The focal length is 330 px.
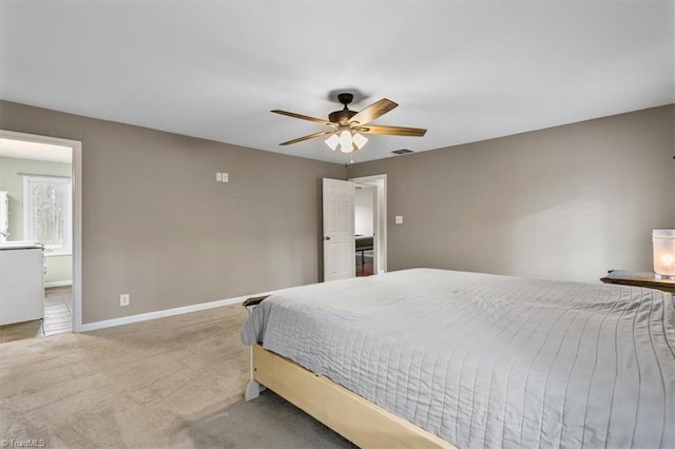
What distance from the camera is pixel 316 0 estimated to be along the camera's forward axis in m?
1.66

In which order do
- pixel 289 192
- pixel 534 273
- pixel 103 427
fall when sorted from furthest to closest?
pixel 289 192
pixel 534 273
pixel 103 427

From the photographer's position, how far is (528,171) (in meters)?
3.98

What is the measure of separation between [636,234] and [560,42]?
93.1 inches

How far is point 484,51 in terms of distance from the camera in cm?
215

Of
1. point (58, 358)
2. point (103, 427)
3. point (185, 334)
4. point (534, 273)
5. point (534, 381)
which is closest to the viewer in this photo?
point (534, 381)

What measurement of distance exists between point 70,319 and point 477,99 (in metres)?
5.07

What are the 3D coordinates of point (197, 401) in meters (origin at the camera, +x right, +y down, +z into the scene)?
(-0.91, 1.14, 2.13)

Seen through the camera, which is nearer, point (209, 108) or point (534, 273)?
point (209, 108)

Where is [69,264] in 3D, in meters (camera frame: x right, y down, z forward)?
(-4.92, 0.73, 6.02)

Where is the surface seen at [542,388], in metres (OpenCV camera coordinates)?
(0.65, 0.52, 1.04)

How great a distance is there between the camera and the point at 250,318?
2.13 m

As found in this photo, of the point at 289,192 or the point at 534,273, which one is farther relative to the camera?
the point at 289,192

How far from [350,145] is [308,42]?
3.41 feet

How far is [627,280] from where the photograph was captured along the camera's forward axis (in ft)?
9.09

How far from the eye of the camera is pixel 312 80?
2551 millimetres

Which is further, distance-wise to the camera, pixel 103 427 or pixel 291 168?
pixel 291 168

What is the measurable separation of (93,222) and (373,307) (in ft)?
10.8

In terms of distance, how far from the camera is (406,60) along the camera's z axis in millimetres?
2266

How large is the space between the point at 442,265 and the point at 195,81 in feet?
12.6

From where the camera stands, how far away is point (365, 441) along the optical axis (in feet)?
4.82

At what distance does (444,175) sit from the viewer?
4.79 m

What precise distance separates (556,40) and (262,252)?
416 centimetres
